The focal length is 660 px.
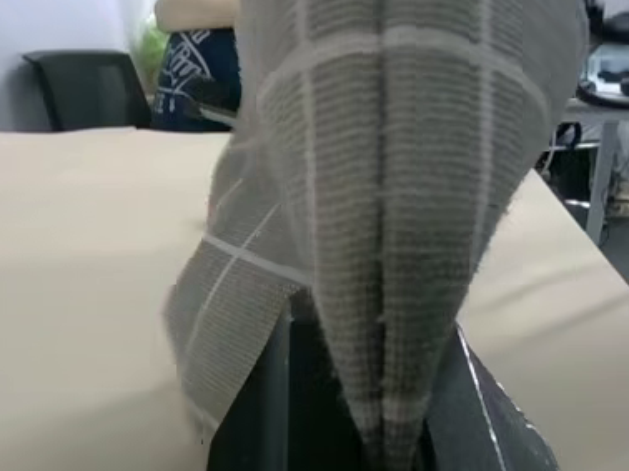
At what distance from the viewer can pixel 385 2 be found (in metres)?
0.064

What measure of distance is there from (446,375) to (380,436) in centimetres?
1.1

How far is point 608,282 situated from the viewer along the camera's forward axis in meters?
0.300

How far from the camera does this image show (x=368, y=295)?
61mm

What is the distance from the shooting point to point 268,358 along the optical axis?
0.231 ft

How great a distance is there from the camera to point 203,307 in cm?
13.1

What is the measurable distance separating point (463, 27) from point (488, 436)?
0.040 m

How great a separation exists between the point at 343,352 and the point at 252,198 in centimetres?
6.6

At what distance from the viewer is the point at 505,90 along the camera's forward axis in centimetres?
6.6

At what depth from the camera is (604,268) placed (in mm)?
313

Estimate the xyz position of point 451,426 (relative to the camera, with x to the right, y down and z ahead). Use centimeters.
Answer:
(1.3, 1.8, 6.1)

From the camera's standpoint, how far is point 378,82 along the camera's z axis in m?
0.063

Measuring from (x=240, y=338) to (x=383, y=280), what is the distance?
2.58 inches

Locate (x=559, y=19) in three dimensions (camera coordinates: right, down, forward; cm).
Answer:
(2.8, -2.5, 7.6)

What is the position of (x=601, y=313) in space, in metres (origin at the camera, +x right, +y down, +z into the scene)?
(0.119, 0.033, 0.270)

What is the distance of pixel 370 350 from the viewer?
6.2 centimetres

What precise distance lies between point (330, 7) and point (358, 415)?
40 millimetres
